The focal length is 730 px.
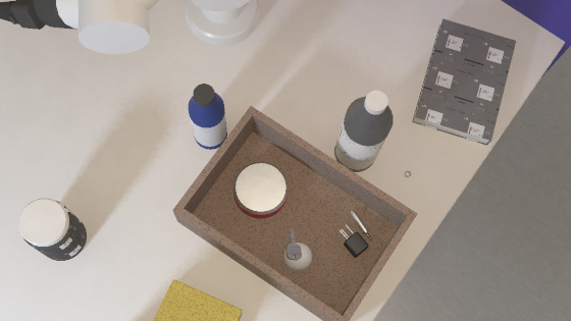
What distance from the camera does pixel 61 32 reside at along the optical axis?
122.0 centimetres

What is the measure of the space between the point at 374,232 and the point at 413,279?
82.7cm

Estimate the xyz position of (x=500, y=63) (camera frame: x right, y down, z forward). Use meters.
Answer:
(0.356, -0.160, 1.210)

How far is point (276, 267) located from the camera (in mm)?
1110

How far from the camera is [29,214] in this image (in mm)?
1005

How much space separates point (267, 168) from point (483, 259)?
101.9cm

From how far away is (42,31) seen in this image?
1219 mm

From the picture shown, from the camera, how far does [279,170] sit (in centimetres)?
112.3

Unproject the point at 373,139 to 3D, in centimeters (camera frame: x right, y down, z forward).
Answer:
(12.4, -3.0, 102.1)

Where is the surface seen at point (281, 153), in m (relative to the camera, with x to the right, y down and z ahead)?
(-0.006, -0.011, 1.167)

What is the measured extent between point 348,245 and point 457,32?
0.413 meters

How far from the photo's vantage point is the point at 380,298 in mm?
1105

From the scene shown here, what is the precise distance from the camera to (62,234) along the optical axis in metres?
1.003

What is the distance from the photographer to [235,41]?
1.212 m

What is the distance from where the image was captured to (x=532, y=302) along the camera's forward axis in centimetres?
190.5
